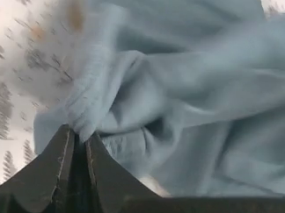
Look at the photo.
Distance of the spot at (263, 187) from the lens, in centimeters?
29.5 cm

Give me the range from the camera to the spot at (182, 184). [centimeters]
27.1 cm

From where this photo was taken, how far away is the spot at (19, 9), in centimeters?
27.1 cm

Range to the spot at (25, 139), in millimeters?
278 mm

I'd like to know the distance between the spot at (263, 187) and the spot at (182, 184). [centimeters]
7.0 cm

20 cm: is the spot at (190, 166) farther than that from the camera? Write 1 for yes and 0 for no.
1

